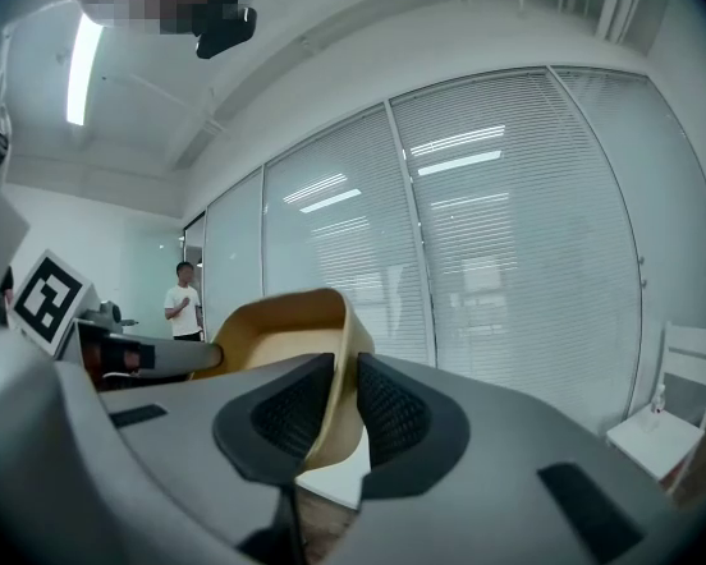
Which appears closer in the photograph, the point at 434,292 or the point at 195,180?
the point at 434,292

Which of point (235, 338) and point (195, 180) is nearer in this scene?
point (235, 338)

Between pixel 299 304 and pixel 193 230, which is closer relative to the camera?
pixel 299 304

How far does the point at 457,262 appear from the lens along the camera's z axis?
0.759 metres

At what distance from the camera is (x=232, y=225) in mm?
1538

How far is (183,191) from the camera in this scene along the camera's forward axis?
2.305 m

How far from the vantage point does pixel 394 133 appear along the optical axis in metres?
0.853

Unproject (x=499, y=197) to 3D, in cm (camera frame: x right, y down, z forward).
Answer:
(62.8, -35.0, 65.8)

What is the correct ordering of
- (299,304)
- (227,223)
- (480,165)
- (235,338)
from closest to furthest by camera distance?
(299,304) < (235,338) < (480,165) < (227,223)

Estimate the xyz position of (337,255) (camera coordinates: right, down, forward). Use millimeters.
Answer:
(-87, -149, 1035)

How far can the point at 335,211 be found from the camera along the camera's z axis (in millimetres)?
1037

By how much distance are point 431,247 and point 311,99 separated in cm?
150.4

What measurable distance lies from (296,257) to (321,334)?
108.9cm

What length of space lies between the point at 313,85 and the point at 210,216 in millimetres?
1704

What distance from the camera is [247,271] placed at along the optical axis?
139.9cm

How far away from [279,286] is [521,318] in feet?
4.324

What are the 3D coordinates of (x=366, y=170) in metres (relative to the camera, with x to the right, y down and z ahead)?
(0.074, -0.610, 0.949)

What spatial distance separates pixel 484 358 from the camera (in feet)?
2.321

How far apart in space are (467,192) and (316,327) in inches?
35.01

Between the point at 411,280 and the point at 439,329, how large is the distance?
0.814 ft

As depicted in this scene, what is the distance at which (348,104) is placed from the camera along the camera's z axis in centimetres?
98.4

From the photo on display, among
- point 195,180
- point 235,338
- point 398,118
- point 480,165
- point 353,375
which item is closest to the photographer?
point 353,375

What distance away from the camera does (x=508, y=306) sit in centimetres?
66.5
